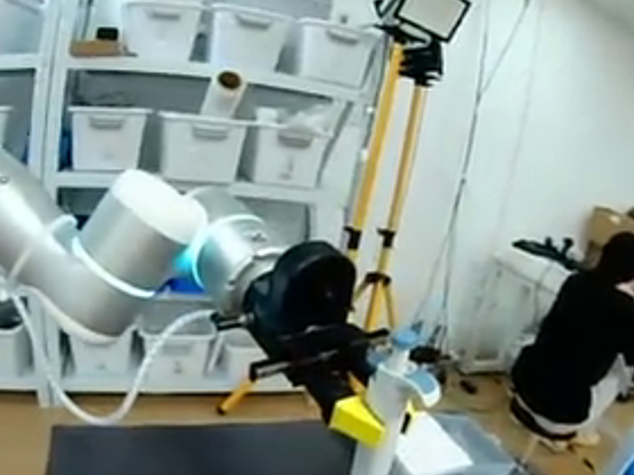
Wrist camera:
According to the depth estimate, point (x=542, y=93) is 8.9 feet from the camera.
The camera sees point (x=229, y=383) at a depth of 6.4 feet.
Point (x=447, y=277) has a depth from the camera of 9.0 feet.
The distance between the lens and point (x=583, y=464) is 6.4 feet.
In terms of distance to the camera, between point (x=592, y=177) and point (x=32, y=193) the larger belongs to point (x=592, y=177).
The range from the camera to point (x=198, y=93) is 6.5 feet.
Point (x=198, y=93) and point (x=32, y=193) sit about 5.5 feet from each other.
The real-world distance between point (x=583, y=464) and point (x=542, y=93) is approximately 7.2 feet.
